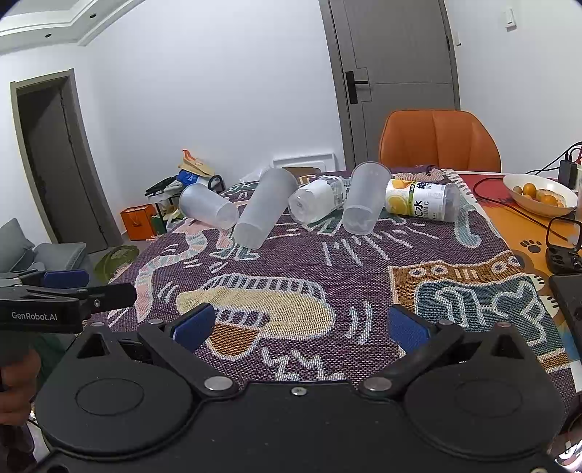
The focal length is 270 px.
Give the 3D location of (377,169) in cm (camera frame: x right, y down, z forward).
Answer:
(14.6, -13.3, 47.7)

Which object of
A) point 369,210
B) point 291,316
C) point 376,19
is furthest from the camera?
point 376,19

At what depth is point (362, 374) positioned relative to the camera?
0.706 ft

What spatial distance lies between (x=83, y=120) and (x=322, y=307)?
121.98 inches

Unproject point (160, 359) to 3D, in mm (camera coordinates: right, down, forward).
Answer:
(-40, 34, 66)

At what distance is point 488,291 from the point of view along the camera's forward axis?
0.26 metres

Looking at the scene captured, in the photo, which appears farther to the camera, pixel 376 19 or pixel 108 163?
pixel 108 163

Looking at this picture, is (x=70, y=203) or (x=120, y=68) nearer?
(x=120, y=68)

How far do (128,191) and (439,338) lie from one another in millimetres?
2909

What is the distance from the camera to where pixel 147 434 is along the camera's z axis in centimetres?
3.5

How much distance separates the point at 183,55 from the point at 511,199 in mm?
2249

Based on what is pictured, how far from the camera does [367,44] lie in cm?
140.1

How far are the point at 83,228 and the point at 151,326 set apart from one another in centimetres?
328.1

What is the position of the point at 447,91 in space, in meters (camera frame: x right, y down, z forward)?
(1.013, -1.023, 1.438)

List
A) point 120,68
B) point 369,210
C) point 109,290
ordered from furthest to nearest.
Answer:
1. point 120,68
2. point 369,210
3. point 109,290

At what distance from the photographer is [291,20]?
1.40m

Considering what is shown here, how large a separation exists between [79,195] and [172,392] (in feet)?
10.40

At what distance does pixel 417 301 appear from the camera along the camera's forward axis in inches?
10.89

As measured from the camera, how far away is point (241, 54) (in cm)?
158.0

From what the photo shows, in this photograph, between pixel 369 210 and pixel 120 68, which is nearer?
pixel 369 210

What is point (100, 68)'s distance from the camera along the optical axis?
166.1 centimetres

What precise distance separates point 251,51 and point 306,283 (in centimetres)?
189.3

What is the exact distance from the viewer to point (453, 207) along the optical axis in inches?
14.96
